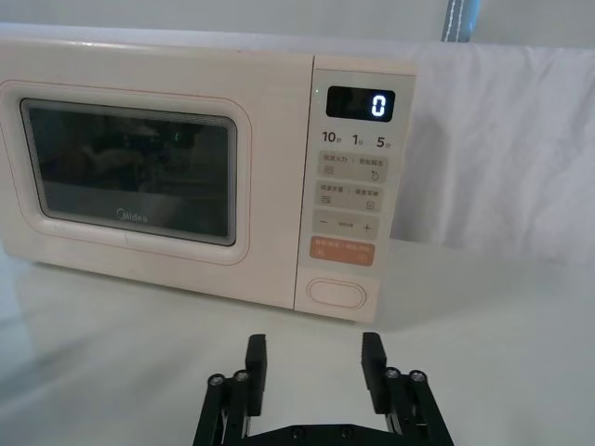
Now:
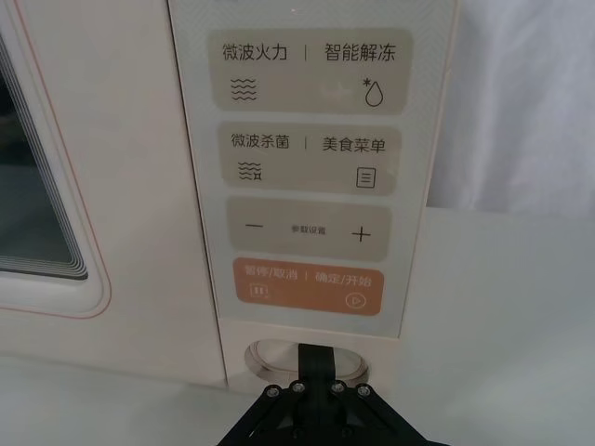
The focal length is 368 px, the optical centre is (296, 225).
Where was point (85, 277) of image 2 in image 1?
[233, 244]
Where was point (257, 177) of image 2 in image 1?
[328, 201]
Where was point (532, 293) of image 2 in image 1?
[461, 289]
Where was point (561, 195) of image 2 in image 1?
[499, 242]
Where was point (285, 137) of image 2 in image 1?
[341, 188]
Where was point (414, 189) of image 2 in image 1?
[387, 210]
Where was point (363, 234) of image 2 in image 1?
[367, 228]
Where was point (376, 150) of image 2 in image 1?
[375, 195]
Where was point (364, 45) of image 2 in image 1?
[373, 160]
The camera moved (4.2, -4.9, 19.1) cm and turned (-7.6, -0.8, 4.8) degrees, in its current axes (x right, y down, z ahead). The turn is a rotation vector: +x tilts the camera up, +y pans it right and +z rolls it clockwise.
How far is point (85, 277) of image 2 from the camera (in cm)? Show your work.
In image 1: (233, 244)
Lens distortion: small
With the camera's turn undone = (233, 244) rotated by (7.6, 0.8, -4.8) degrees = (238, 200)
Disparity in x = 238 − 85 = 153 px
Pixels from centre = 238 − 296 = -58 px
Depth = (focal length × move right − pixels from centre × move ahead) / disparity = (368 × 4.2 − (-58) × 19.1) / 153 = (1545.6 − (-1107.8)) / 153 = 2653.4 / 153 = 17.3 cm
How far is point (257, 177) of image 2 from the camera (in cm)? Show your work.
In image 1: (328, 201)
Lens distortion: small
With the camera's turn undone = (328, 201) rotated by (7.6, 0.8, -4.8) degrees = (330, 148)
Disparity in x = 330 − 257 = 73 px
Pixels from centre = 330 − 296 = 34 px
Depth = (focal length × move right − pixels from centre × move ahead) / disparity = (368 × 4.2 − 34 × 19.1) / 73 = (1545.6 − 649.4) / 73 = 896.2 / 73 = 12.3 cm
